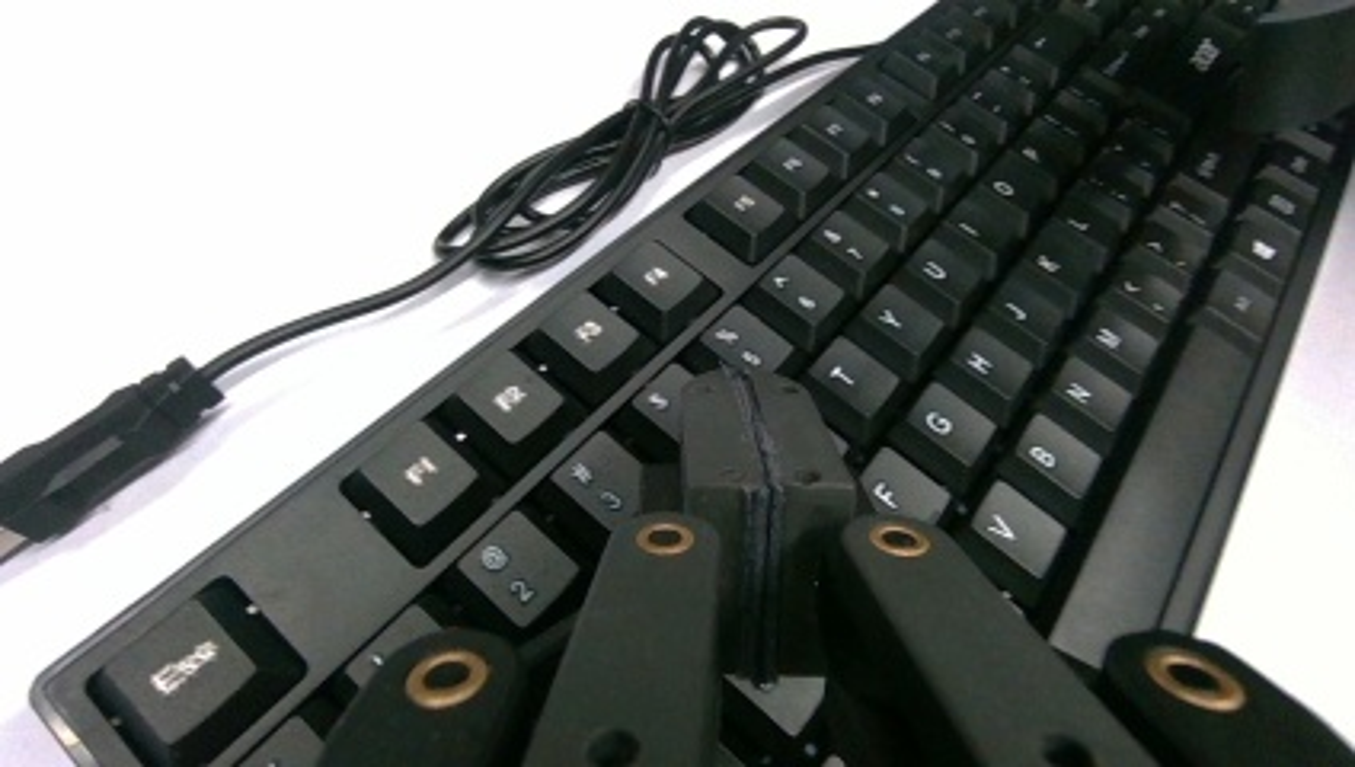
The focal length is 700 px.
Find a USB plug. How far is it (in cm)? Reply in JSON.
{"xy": [59, 477], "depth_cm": 11.0}
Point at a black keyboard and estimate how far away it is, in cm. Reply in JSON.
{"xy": [998, 247], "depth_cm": 15.7}
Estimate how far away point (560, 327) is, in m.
0.13
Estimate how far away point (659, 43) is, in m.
0.19
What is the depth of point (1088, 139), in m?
0.18
